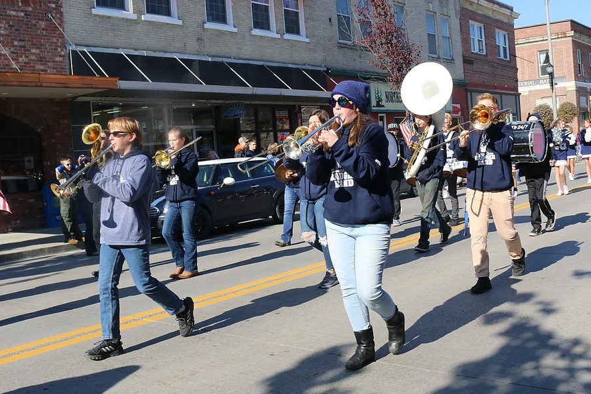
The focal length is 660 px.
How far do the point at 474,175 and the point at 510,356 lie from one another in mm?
2615

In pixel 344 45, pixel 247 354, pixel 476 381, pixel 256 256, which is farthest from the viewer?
pixel 344 45

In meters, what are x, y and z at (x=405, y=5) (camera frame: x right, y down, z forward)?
(4.77, -8.31, 27.97)

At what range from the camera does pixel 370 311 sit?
639 cm

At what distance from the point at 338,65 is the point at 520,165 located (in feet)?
47.0

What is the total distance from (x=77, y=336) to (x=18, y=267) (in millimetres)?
5854

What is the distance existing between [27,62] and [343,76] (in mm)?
12204

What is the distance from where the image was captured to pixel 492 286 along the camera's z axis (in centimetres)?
677

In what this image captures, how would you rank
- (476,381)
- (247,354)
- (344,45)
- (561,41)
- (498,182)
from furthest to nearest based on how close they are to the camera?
(561,41) > (344,45) > (498,182) > (247,354) > (476,381)

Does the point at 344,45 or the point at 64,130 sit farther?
the point at 344,45

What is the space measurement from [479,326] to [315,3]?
778 inches

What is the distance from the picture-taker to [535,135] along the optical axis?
10.7 m

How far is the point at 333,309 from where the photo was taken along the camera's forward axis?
6.37 metres

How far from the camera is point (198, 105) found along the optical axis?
64.4 ft

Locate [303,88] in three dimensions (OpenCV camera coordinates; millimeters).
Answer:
(259, -3610, 21797)

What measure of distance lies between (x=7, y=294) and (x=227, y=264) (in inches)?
114

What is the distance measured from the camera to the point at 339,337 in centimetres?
542

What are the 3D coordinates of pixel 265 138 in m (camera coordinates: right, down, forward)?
(-0.98, -1.94, 21.75)

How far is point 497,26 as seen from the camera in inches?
1393

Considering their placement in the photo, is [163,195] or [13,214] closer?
[163,195]

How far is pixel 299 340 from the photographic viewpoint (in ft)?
17.9

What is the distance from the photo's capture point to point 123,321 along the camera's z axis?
6471 millimetres
